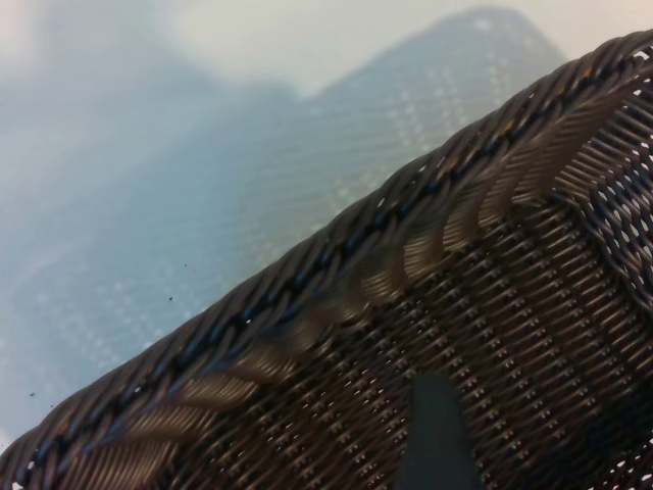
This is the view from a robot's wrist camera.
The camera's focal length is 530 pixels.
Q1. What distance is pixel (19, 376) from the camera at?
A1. 235 mm

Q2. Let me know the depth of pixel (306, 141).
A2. 257 mm

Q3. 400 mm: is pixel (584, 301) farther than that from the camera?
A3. no

